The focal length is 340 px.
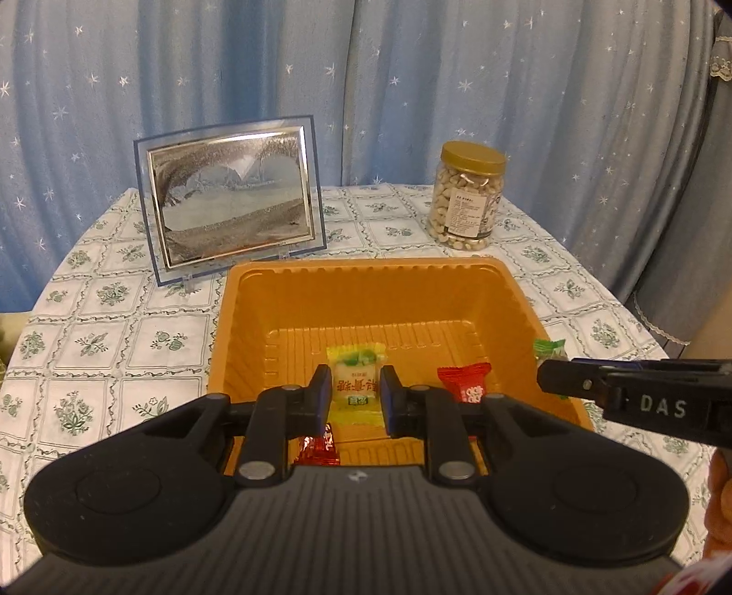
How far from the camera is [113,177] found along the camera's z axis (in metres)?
0.521

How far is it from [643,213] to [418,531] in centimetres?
138.1

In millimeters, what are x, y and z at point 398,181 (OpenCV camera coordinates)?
(88, -232, 707)

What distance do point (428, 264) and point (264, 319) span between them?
164 millimetres

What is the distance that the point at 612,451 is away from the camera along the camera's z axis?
0.053 m

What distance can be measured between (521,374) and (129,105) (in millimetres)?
709

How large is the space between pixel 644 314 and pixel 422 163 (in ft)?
3.629

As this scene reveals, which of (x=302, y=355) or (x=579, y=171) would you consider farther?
(x=579, y=171)

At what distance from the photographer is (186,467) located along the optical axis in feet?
0.181

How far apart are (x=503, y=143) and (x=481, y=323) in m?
0.611

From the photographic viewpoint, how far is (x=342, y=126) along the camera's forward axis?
579 mm

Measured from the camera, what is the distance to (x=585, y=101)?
615 millimetres

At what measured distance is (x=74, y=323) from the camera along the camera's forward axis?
30.1 centimetres

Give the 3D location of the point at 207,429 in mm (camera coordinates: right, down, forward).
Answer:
(-37, 34, 73)

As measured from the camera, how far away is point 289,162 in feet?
1.262

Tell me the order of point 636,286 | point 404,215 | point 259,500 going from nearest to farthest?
1. point 259,500
2. point 404,215
3. point 636,286

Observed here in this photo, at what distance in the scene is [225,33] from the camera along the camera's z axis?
440 millimetres

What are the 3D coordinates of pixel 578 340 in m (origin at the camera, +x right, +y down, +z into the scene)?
(0.265, 0.061, 0.345)

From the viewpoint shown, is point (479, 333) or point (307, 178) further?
point (307, 178)

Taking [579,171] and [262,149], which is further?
[579,171]

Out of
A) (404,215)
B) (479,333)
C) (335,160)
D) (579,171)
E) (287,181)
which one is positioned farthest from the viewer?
(579,171)

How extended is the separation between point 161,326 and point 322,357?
0.177 meters

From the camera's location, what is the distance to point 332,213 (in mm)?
536
